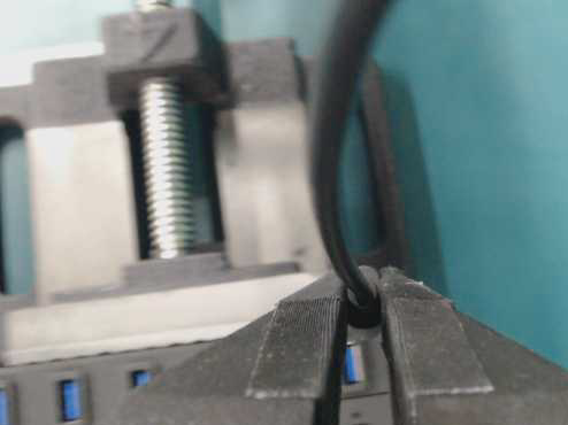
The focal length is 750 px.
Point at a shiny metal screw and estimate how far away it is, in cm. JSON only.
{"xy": [162, 114], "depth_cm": 24.9}
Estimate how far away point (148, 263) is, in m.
0.23
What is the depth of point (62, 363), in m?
0.22
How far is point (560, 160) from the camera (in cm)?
30.0
